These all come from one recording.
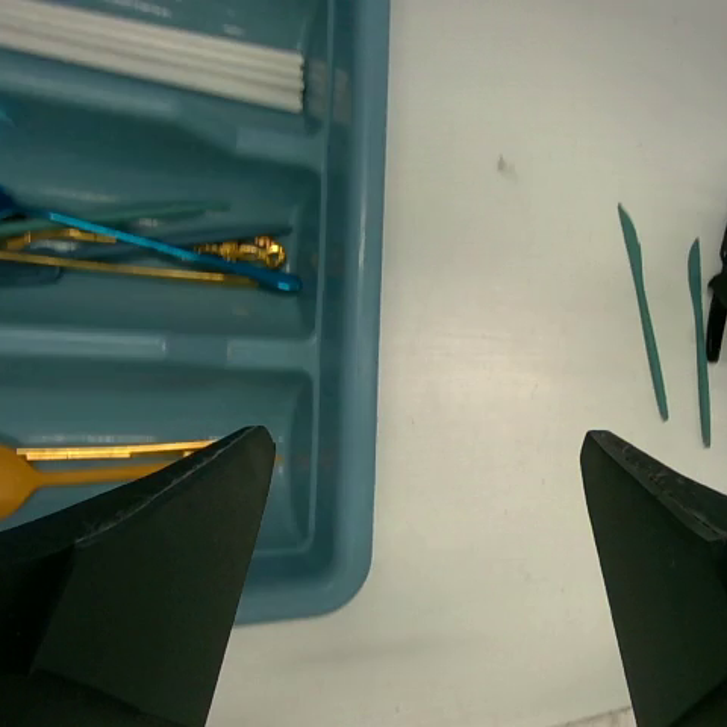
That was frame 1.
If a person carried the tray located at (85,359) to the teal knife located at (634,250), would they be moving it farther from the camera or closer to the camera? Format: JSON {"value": "farther"}
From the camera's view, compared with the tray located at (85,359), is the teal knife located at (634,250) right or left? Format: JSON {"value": "right"}
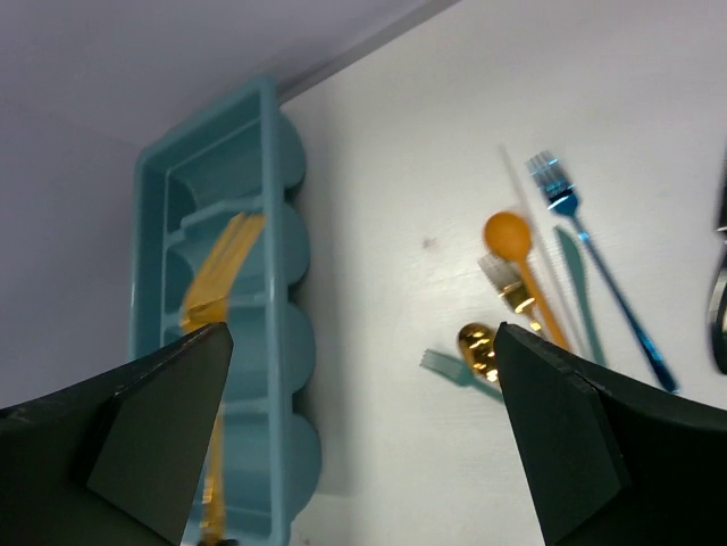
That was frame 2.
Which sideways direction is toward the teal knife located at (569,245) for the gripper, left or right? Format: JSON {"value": "right"}
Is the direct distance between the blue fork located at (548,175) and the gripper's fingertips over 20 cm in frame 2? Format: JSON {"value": true}
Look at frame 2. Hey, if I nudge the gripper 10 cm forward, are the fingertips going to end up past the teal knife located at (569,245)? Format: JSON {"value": false}
